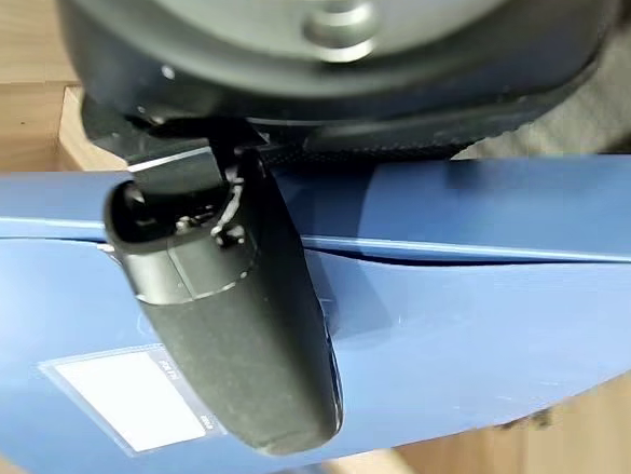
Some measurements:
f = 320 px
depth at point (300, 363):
6.9 cm
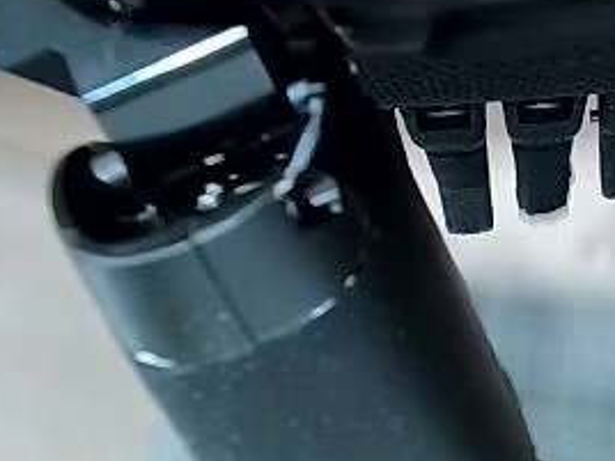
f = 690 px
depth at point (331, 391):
6.7 cm
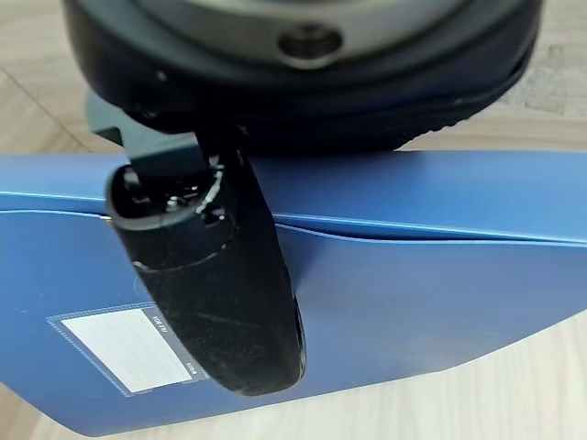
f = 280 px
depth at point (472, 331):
12.2 cm
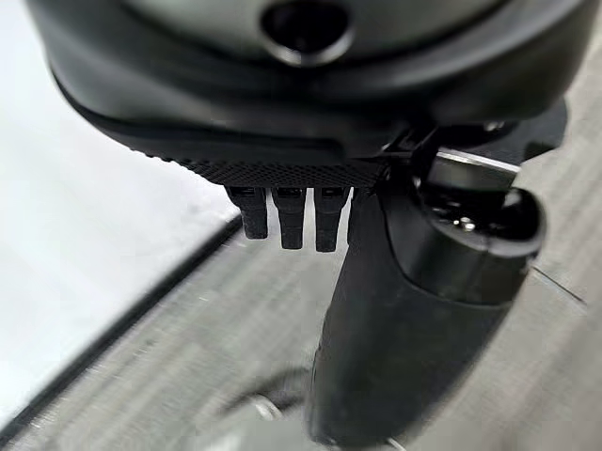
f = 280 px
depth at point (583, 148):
62.4 cm
